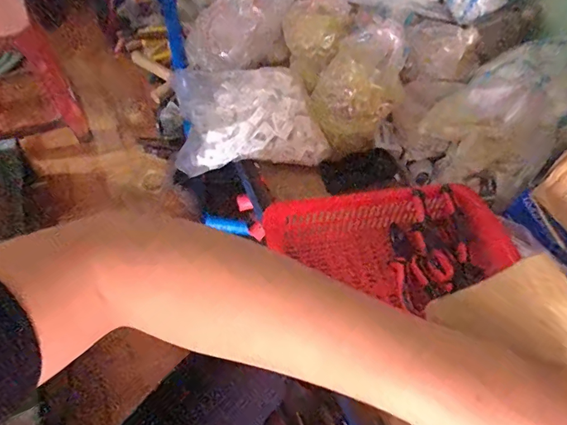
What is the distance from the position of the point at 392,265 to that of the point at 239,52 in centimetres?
41.7

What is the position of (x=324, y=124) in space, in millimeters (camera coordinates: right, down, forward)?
(59, -129, 613)

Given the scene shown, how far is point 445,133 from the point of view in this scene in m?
0.597

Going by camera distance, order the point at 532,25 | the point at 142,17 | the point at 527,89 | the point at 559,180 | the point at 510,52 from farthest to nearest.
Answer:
the point at 142,17, the point at 532,25, the point at 510,52, the point at 527,89, the point at 559,180

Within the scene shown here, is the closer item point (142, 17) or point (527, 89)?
point (527, 89)

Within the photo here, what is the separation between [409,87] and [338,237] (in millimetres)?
271

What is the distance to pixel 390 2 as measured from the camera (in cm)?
62.4

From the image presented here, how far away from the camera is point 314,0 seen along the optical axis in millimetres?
628

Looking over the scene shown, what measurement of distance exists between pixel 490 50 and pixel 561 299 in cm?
50.7

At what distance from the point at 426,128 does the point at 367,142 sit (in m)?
0.091

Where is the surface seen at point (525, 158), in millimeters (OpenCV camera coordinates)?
(303, -67, 529)

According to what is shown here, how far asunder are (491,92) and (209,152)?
382mm

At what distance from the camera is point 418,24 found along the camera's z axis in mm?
640

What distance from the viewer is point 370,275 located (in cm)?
54.3

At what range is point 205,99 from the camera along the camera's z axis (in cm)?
66.1

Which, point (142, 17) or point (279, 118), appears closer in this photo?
point (279, 118)

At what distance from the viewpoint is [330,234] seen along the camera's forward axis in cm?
55.0

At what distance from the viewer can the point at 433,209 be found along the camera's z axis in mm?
545

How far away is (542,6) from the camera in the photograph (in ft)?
2.064

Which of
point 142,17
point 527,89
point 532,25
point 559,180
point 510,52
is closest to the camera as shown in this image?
point 559,180

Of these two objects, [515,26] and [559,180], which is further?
[515,26]

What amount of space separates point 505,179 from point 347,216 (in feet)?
0.682

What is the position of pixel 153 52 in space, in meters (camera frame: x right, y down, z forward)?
(-0.494, -0.609, 1.591)
